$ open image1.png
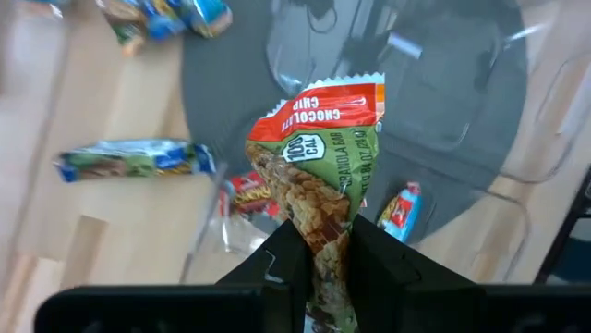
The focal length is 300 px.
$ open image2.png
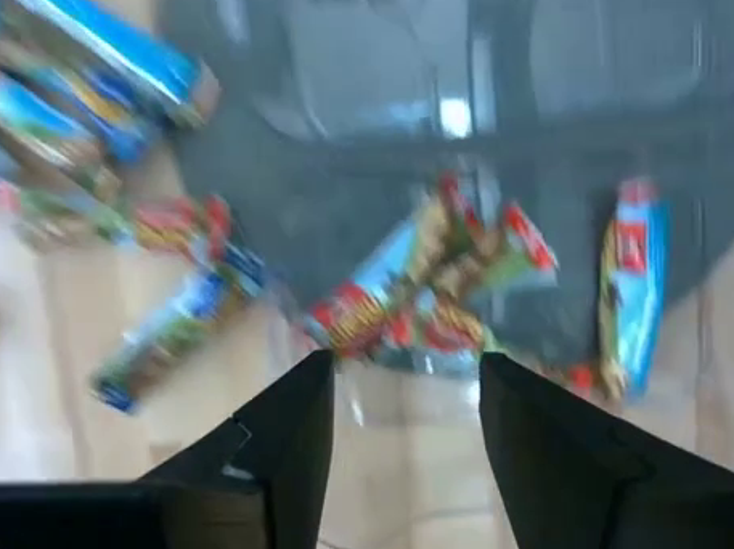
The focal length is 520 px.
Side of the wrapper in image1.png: left.
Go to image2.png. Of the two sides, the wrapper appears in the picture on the right.
